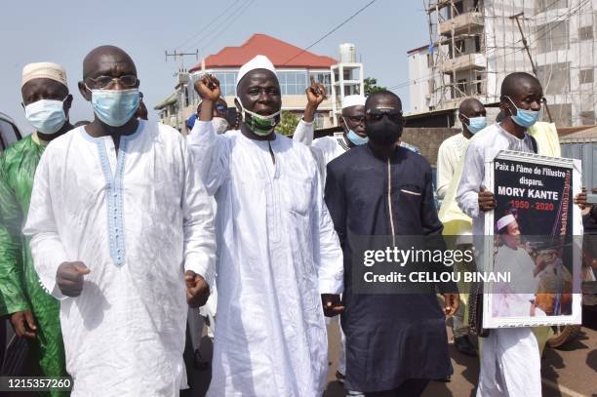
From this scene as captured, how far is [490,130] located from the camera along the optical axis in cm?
447

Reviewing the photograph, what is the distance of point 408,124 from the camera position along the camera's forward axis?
22688 millimetres

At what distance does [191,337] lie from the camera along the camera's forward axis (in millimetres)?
5621

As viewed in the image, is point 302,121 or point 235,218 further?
point 302,121

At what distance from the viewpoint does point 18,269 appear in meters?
3.50

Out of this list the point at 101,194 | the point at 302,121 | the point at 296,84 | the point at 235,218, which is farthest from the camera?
the point at 296,84

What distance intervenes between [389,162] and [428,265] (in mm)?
662

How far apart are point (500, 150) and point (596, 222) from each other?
269 centimetres

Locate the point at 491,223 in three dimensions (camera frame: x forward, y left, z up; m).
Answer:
(4.02, -1.19, -0.16)

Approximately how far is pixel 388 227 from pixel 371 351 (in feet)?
2.36

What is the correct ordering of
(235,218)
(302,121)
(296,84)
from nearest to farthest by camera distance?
(235,218)
(302,121)
(296,84)

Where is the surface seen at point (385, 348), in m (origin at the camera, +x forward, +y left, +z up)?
(3.70, -0.50, -0.86)

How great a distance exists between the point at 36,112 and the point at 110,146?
102cm

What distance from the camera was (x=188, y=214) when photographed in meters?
3.08

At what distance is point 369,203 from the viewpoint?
12.4 feet

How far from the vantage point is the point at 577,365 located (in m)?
5.53

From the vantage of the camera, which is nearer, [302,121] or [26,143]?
[26,143]

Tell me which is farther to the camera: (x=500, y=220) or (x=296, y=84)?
(x=296, y=84)

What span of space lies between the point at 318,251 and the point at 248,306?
22.6 inches

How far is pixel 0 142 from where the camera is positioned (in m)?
5.01

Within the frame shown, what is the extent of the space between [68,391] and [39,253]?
101cm

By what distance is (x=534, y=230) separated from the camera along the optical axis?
414 cm

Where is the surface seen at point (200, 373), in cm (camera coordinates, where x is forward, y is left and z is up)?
(552, 84, -149)
